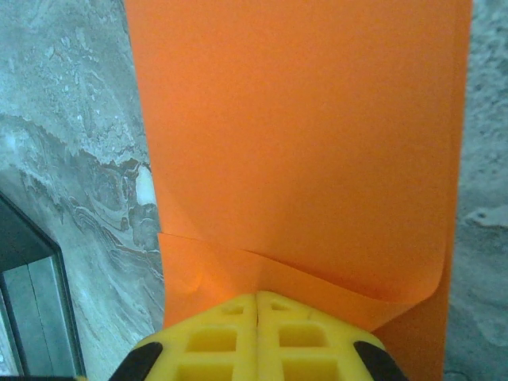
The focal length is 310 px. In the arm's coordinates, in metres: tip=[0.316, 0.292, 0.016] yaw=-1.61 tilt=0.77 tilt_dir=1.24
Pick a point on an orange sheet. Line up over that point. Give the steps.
Orange sheet: at (304, 119)
Spot straight below the gripper: (262, 305)
Error right in the picture ≈ 0.015 m
Error up in the picture ≈ 0.056 m
Picture right, in the arm's axes = (cos(yaw), sin(yaw)) = (cos(-1.61), sin(-1.61)) = (-0.039, -0.999)
Picture up, in the arm's axes = (-sin(yaw), cos(yaw)) = (0.999, -0.039)
Move = error right × picture right + error up × picture up = 0.015 × (-0.039, -0.999) + 0.056 × (0.999, -0.039) = (0.055, -0.017) m
New position = tip + move = (0.316, 0.292) + (0.055, -0.017) = (0.371, 0.275) m
Distance to move = √(0.055² + (-0.017)²) = 0.058 m
Lined up to begin with (within 0.02 m)? 0.058 ≥ 0.02, so no
